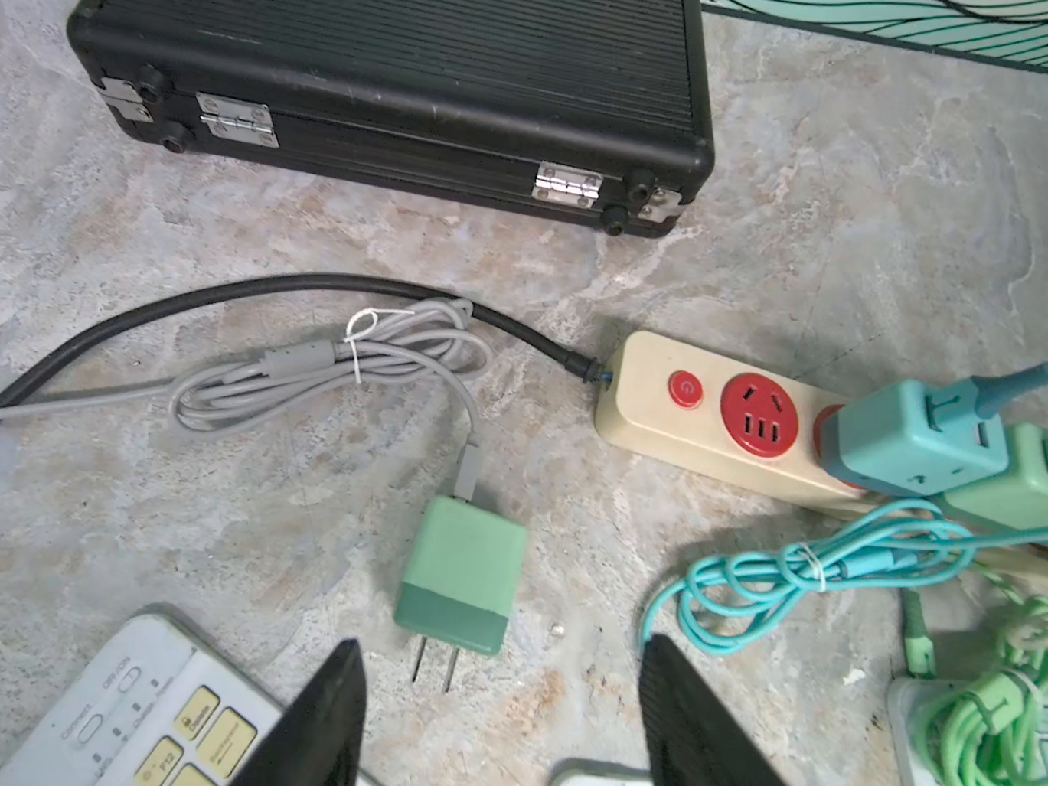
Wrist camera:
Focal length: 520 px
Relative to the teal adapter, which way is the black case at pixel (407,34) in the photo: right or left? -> left
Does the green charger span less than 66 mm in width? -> yes
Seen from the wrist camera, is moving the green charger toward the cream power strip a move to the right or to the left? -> right
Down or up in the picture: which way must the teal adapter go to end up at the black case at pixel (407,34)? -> up
